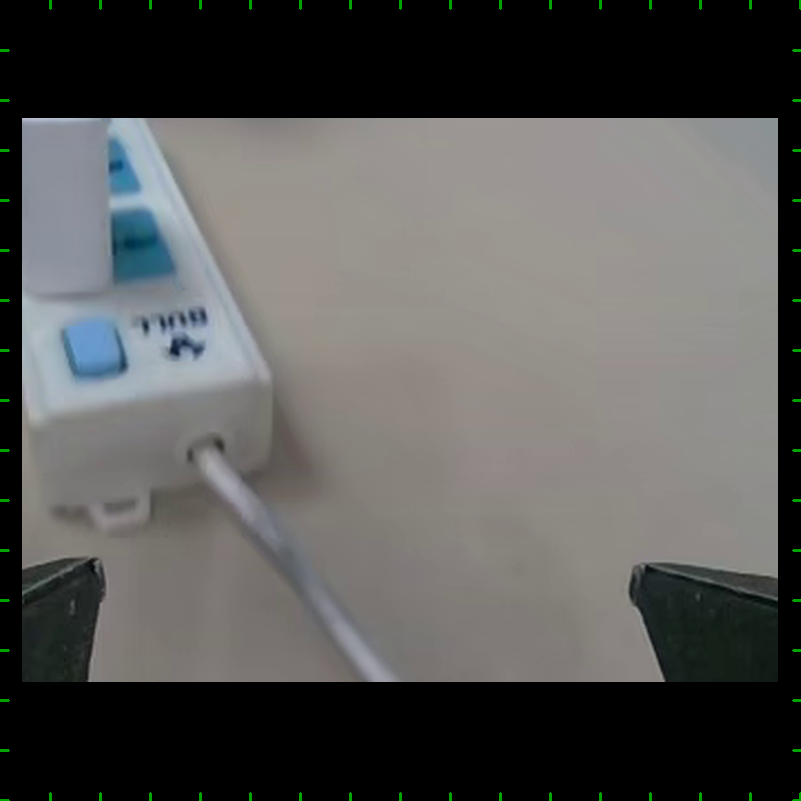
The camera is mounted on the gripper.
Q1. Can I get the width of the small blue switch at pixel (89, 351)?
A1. 14 mm

